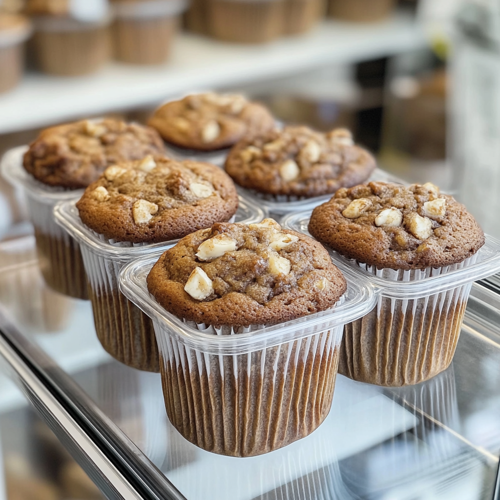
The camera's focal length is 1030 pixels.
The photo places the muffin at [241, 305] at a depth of 35.7 centimetres.
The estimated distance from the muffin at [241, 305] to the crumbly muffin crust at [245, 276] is 1.5 centimetres.
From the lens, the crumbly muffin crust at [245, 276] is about 36.9 centimetres away.
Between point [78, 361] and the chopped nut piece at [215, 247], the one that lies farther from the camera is point [78, 361].
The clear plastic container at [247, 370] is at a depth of 36.3 centimetres.
